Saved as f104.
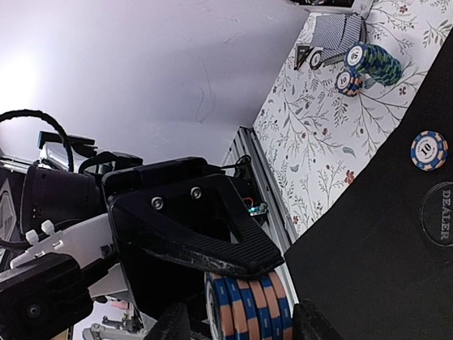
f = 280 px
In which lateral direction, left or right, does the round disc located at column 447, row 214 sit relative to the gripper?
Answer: right
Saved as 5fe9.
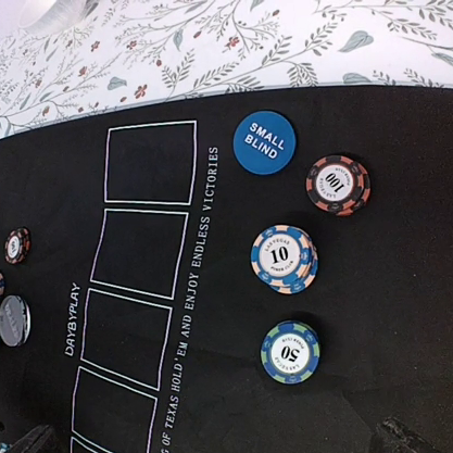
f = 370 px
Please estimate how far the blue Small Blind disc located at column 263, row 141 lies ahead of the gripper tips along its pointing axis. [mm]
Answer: 213 mm
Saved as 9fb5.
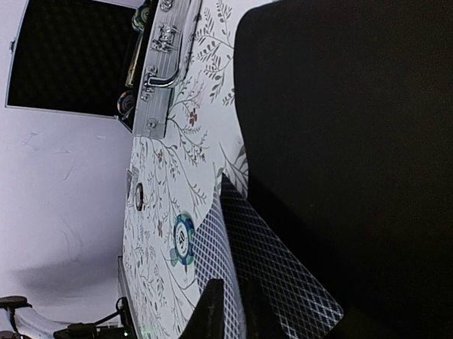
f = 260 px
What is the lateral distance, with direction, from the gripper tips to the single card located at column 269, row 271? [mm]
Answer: 14 mm right
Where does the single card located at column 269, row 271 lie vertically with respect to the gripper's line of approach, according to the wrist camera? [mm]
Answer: 11 mm up
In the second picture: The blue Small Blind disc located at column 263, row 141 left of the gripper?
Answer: no
